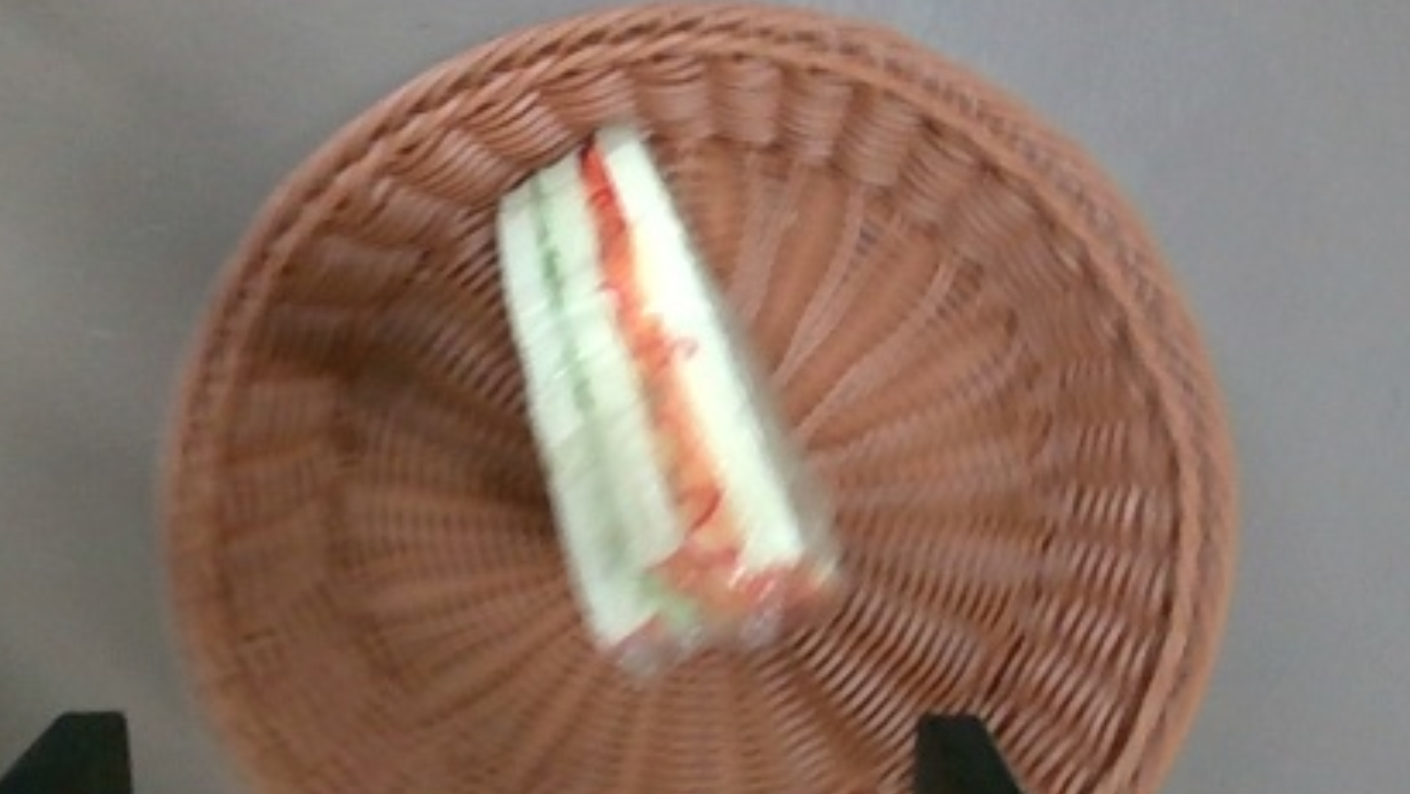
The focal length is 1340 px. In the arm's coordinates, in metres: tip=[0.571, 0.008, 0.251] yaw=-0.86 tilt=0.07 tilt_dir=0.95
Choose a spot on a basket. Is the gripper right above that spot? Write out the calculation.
Basket: pixel (968, 500)
Spot straight below the gripper: (586, 476)
Gap right in the image ≈ 0.110 m
Gap up in the image ≈ -0.030 m
Image right, in the arm's axes = (cos(yaw), sin(yaw)) = (cos(-0.86), sin(-0.86)) = (0.652, -0.758)
Image up, in the arm's axes = (-sin(yaw), cos(yaw)) = (0.758, 0.652)
Move = gap right * image right + gap up * image up = 0.110 * (0.652, -0.758) + (-0.030) * (0.758, 0.652) = (0.049, -0.103) m
New position = tip + move = (0.571, 0.008) + (0.049, -0.103) = (0.620, -0.095) m
Length of the move = sqrt(0.049^2 + (-0.103)^2) = 0.114 m
Lined up (within 0.02 m)? 0.114 >= 0.02, so no
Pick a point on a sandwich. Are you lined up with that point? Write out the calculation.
Sandwich: pixel (651, 400)
Spot straight below the gripper: (586, 476)
Gap right in the image ≈ 0.015 m
Gap up in the image ≈ 0.016 m
Image right, in the arm's axes = (cos(yaw), sin(yaw)) = (cos(-0.86), sin(-0.86)) = (0.652, -0.758)
Image up, in the arm's axes = (-sin(yaw), cos(yaw)) = (0.758, 0.652)
Move = gap right * image right + gap up * image up = 0.015 * (0.652, -0.758) + 0.016 * (0.758, 0.652) = (0.022, -0.001) m
New position = tip + move = (0.571, 0.008) + (0.022, -0.001) = (0.593, 0.007) m
Length of the move = sqrt(0.022^2 + (-0.001)^2) = 0.022 m
Lined up (within 0.02 m)? 0.022 >= 0.02, so no
